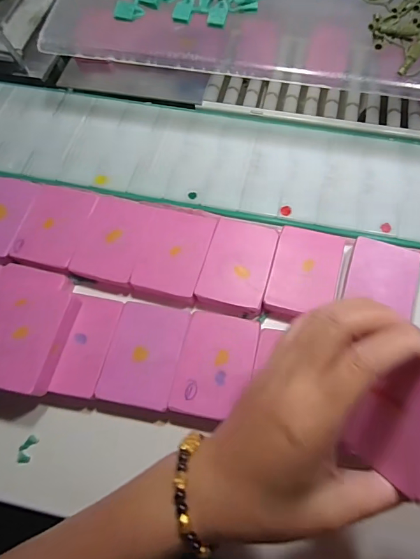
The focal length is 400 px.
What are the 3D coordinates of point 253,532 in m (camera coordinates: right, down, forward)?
(0.024, 0.122, 0.213)

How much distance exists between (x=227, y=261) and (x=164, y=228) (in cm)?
6.8

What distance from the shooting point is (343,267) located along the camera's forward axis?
33.8 centimetres

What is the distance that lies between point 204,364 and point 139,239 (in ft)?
0.415

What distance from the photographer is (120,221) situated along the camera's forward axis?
1.255ft

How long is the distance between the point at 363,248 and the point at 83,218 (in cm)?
25.8

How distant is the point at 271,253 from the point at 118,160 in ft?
0.632

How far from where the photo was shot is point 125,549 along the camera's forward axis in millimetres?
236

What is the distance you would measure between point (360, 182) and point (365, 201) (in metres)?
0.021

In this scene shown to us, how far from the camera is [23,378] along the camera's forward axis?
0.326 meters

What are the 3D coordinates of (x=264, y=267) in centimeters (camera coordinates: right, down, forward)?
(5.0, -1.3, 34.8)

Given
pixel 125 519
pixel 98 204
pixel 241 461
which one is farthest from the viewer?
pixel 98 204

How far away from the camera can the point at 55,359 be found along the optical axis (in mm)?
346

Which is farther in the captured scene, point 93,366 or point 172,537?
point 93,366

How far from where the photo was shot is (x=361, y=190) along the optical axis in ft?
1.214

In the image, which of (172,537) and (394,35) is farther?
(394,35)

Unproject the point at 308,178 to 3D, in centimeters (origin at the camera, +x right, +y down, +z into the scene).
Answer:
(10.1, -10.4, 38.3)

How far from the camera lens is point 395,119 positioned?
1.325 feet

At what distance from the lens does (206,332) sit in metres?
0.340

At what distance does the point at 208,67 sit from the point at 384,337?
0.278 metres

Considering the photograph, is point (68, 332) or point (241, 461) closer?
point (241, 461)

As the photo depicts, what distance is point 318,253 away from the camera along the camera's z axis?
0.345 meters

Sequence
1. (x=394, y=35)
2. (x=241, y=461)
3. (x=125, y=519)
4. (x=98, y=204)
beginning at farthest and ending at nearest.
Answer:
(x=98, y=204)
(x=394, y=35)
(x=125, y=519)
(x=241, y=461)
